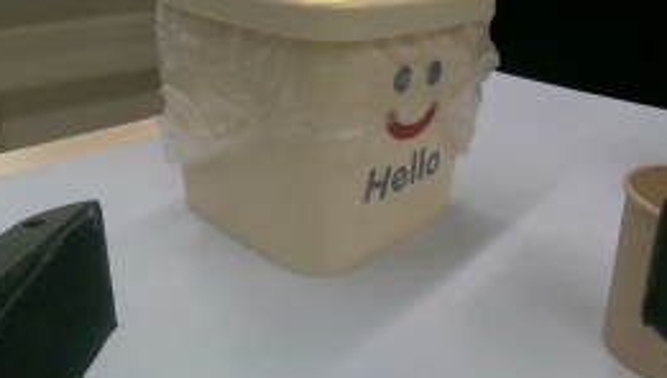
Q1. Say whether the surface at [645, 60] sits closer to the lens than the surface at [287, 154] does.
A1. no

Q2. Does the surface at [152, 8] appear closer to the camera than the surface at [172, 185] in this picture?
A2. no

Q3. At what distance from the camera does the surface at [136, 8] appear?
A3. about 154.2cm

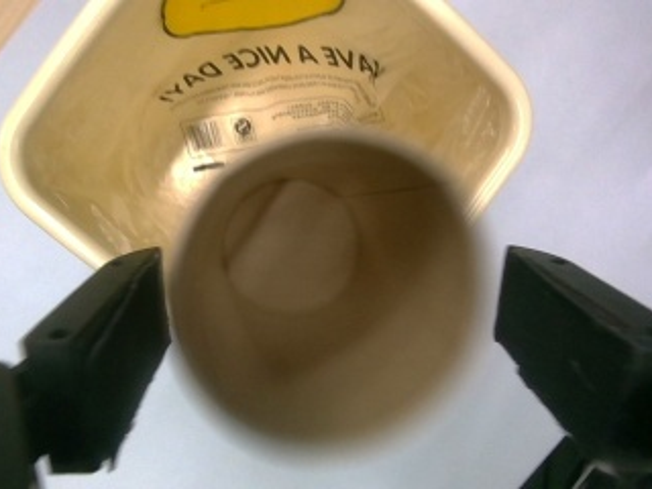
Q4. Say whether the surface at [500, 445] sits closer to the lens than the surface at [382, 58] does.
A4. no

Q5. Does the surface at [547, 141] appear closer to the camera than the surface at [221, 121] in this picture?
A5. no

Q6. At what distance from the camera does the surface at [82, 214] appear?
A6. about 16.1cm

